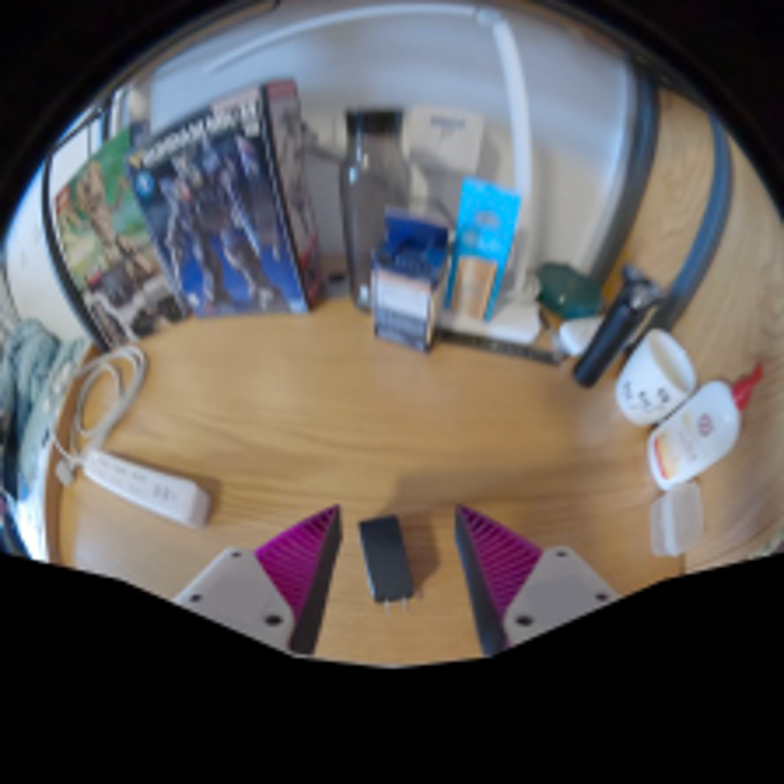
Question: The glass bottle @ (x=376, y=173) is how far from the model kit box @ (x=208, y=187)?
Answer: 17.0 cm.

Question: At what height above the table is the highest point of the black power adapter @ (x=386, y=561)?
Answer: 4.2 cm.

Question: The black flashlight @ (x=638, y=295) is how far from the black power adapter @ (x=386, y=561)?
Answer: 31.0 cm.

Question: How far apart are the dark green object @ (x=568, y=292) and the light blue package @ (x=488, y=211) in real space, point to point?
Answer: 21.3 cm.

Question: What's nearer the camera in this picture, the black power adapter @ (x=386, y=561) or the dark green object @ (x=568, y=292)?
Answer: The black power adapter.

